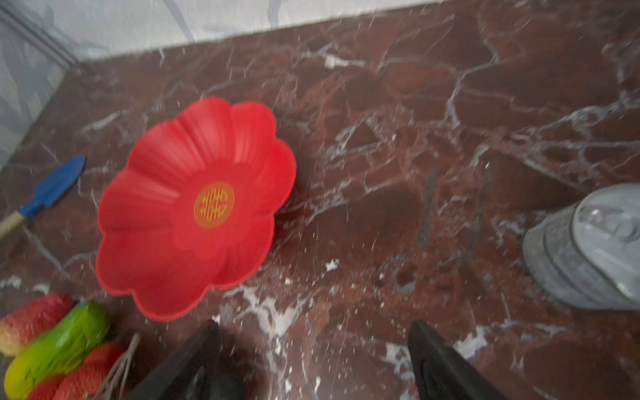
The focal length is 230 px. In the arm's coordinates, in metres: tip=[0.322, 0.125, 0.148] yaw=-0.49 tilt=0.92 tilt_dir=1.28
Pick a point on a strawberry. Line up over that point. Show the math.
Strawberry: at (47, 382)
Where the gripper would land: (344, 319)
Error right in the picture ≈ -0.275 m
Error up in the picture ≈ -0.050 m
Picture right, in the arm's axes = (cos(yaw), sin(yaw)) = (cos(-0.49), sin(-0.49)) = (0.882, -0.471)
Picture up, in the arm's axes = (-sin(yaw), cos(yaw)) = (0.471, 0.882)
Move = error right * picture right + error up * picture up = -0.275 * (0.882, -0.471) + (-0.050) * (0.471, 0.882) = (-0.266, 0.085) m
Goal = tip + move = (0.322, 0.125) + (-0.266, 0.085) = (0.056, 0.210) m
Length of the move = sqrt((-0.266)^2 + 0.085^2) = 0.279 m
Lined up before the move (within 0.02 m)? 0.279 >= 0.02, so no
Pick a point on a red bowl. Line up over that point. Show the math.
Red bowl: at (196, 195)
Where the gripper would land: (344, 319)
Error right in the picture ≈ -0.197 m
Error up in the picture ≈ 0.146 m
Picture right, in the arm's axes = (cos(yaw), sin(yaw)) = (cos(-0.49), sin(-0.49)) = (0.882, -0.471)
Picture up, in the arm's axes = (-sin(yaw), cos(yaw)) = (0.471, 0.882)
Move = error right * picture right + error up * picture up = -0.197 * (0.882, -0.471) + 0.146 * (0.471, 0.882) = (-0.105, 0.222) m
Goal = tip + move = (0.322, 0.125) + (-0.105, 0.222) = (0.217, 0.347) m
Length of the move = sqrt((-0.105)^2 + 0.222^2) = 0.246 m
Lined up before the move (within 0.02 m)? 0.246 >= 0.02, so no
